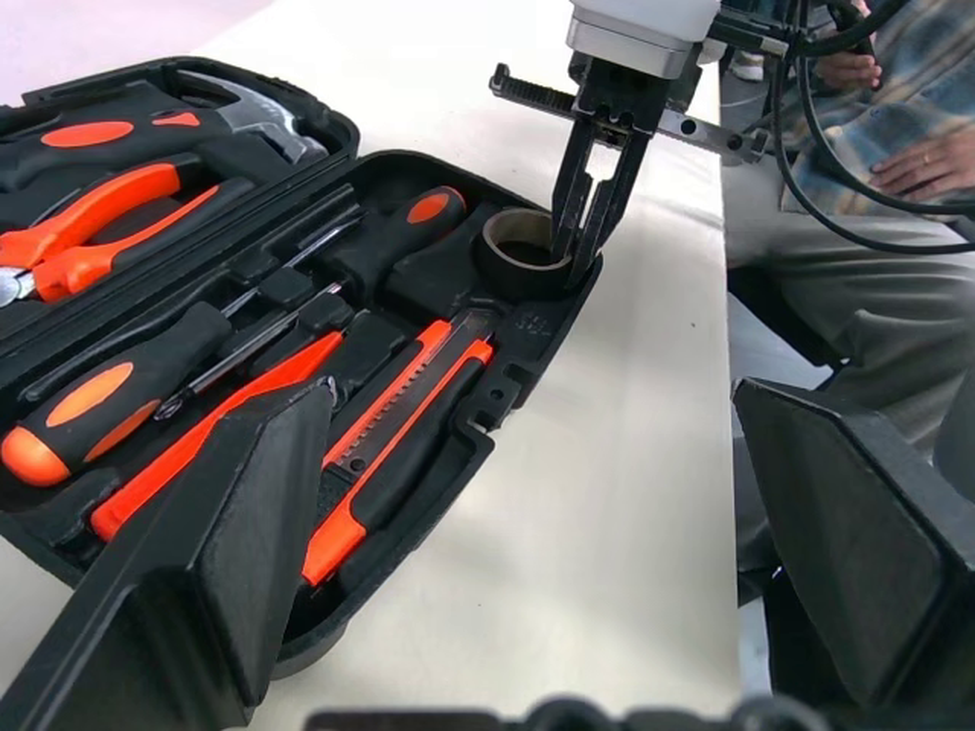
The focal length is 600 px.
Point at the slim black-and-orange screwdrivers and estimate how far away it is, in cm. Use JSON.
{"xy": [128, 399], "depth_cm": 19.2}
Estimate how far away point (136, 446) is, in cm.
19.1
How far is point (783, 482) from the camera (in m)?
0.087
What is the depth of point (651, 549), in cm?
21.4
